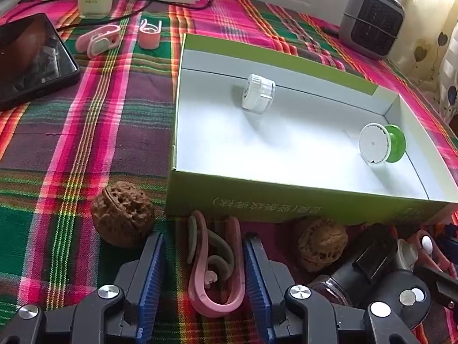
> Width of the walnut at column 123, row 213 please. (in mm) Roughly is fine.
Approx. 29 mm.
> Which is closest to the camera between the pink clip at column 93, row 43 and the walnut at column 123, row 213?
The walnut.
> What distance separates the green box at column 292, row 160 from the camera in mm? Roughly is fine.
Approx. 181 mm.
